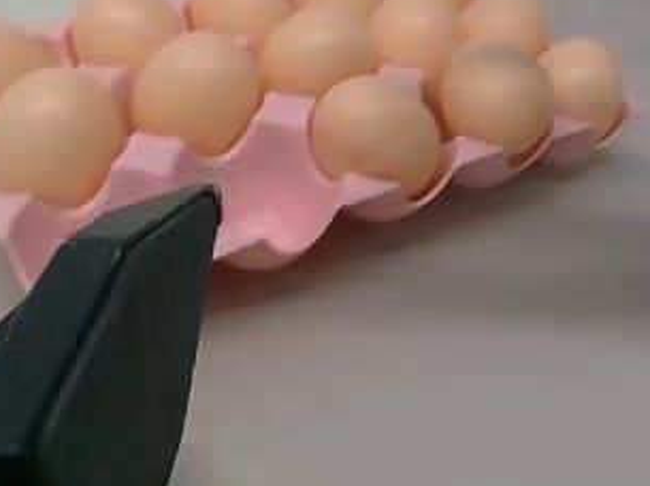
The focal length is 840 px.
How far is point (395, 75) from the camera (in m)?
0.297
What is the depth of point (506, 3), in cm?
34.3
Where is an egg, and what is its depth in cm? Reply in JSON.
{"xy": [56, 126], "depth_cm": 23.4}
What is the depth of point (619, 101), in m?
0.319
